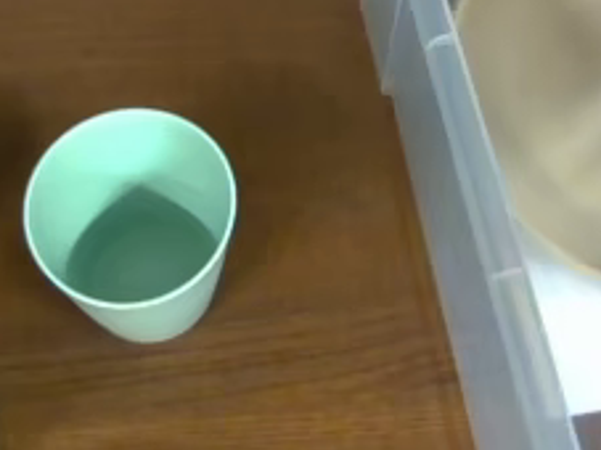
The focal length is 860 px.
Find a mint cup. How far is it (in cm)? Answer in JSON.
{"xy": [133, 186], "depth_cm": 37.0}
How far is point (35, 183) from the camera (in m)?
0.32
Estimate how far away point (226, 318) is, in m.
0.38
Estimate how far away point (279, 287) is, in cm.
38.5
